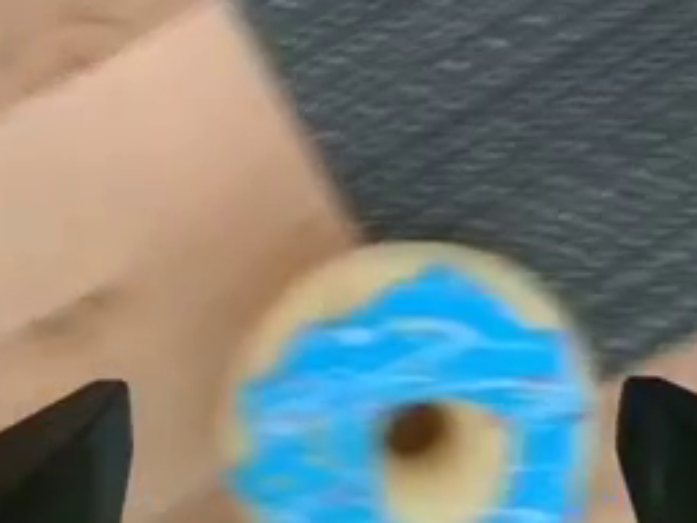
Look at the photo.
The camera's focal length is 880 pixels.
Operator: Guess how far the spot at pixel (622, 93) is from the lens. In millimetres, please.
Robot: Looks like 206 mm.
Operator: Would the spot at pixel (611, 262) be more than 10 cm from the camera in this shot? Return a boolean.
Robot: true
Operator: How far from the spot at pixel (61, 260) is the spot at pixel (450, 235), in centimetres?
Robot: Just about 9.2 cm.
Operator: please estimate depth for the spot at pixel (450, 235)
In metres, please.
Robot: About 0.210 m from the camera.
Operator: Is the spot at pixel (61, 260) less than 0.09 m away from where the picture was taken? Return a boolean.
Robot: false
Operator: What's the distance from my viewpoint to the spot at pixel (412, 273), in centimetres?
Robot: It's about 19.0 cm away.
